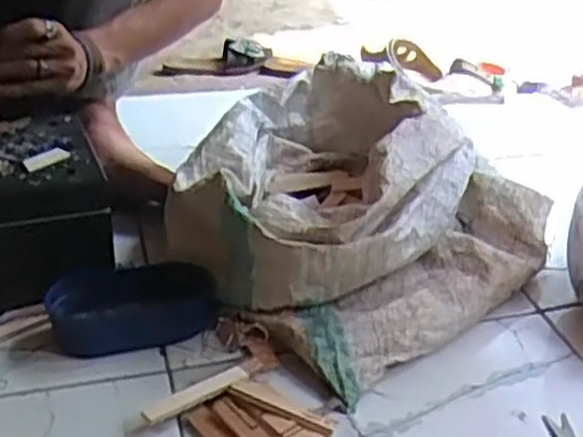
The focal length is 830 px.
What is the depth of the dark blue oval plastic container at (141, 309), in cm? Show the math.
Edges: (49, 318), (215, 294)
True size ≈ 16.7 cm
Size in pixels = √((215 - 49)² + (318 - 294)²) = 168 px
Depth = focal length · true size / size in pixels = 830 · 16.7 / 168 = 82.5 cm
